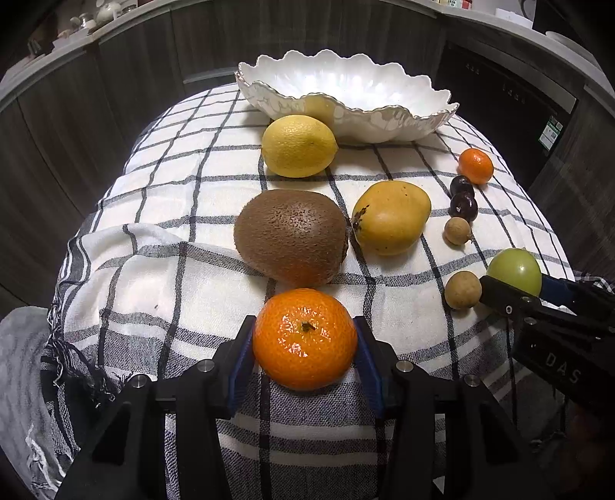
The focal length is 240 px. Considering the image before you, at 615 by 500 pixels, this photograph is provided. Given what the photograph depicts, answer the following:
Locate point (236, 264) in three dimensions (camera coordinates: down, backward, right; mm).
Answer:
(2, -146, -43)

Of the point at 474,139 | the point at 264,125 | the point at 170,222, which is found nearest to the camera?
the point at 170,222

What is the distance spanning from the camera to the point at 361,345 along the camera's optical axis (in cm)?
9.6

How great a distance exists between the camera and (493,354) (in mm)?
117

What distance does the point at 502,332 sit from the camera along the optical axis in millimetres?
124

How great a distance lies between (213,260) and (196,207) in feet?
0.20

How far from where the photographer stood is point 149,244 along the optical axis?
142mm

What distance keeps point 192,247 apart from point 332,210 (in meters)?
0.09

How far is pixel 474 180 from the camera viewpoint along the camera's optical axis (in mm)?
207

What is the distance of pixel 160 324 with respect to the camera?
0.12 meters

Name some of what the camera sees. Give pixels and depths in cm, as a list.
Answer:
- mango (390, 223): 13.0 cm
- white scalloped bowl (404, 119): 16.4 cm
- lemon (298, 145): 15.8 cm
- kiwi (290, 237): 10.6 cm

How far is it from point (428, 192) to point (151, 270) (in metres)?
0.25

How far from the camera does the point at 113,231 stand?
14.0 cm

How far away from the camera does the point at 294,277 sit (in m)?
0.11

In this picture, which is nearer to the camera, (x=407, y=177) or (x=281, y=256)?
(x=281, y=256)

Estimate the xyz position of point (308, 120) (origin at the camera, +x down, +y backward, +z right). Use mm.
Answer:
(-109, -160, 3)

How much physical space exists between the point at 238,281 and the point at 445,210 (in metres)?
0.19

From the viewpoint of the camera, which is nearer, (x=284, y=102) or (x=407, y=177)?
(x=284, y=102)
